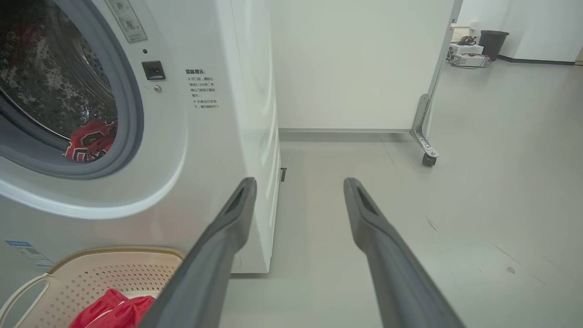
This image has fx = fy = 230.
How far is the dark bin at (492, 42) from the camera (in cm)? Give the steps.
Physical size ≈ 22.0 cm
Edge pixels: (480, 36), (501, 47)
Size in the image = √((501 − 480)² + (47 − 36)²) = 24 px
Distance from the camera = focal length × physical size ÷ size in the image = 230 × 22.0 ÷ 24 = 210.8 cm
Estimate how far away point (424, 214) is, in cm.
64.4
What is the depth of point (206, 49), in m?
0.221
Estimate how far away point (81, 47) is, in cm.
53.7
